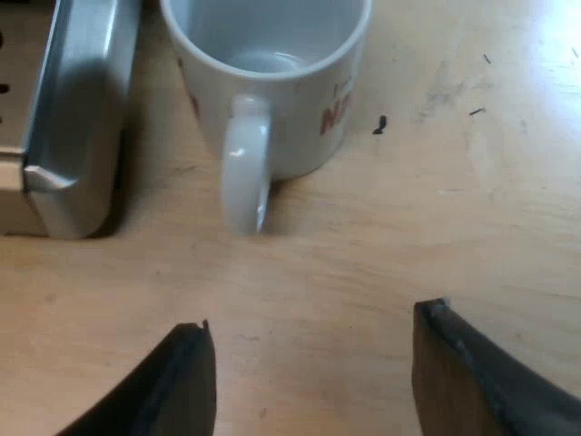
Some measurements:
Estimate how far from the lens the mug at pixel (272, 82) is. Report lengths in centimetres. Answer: 20.7 centimetres.
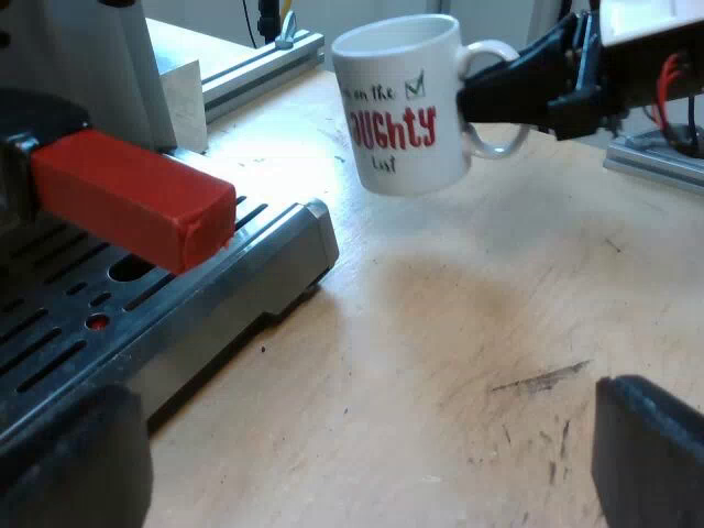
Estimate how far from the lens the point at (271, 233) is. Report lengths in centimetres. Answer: 37.6 centimetres.
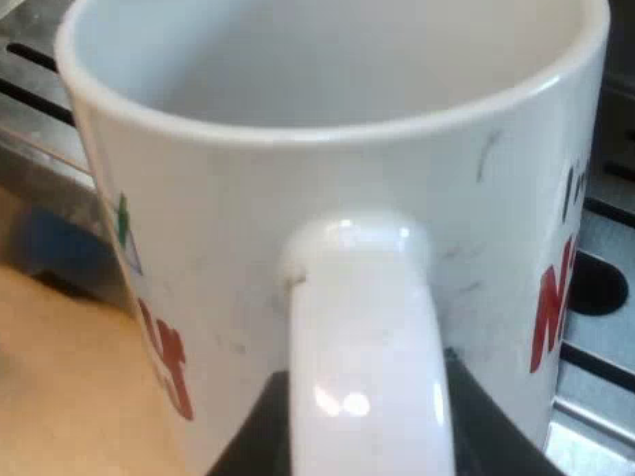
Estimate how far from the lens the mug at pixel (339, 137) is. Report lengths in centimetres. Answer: 9.9 centimetres.
